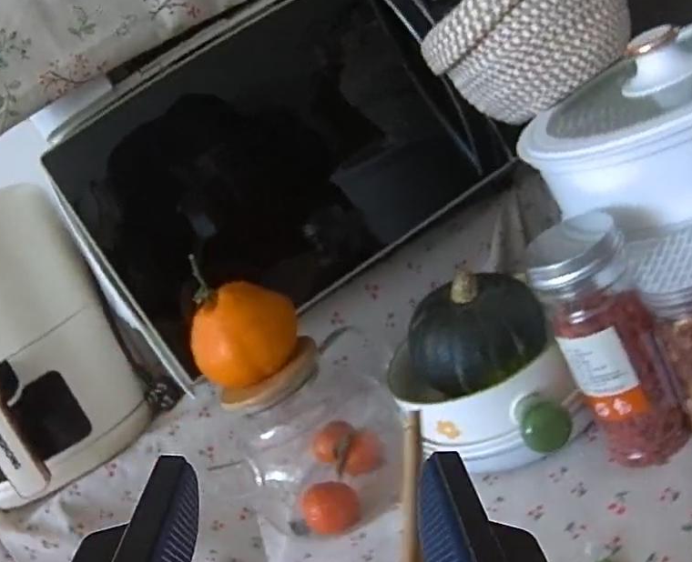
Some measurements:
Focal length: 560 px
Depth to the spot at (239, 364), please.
18.2 inches
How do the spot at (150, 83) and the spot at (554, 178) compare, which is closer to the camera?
the spot at (554, 178)
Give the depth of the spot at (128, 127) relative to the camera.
21.2 inches
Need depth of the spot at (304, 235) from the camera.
23.7 inches
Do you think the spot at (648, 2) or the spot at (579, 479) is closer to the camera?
the spot at (579, 479)
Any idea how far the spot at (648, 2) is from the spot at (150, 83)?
21.0 inches
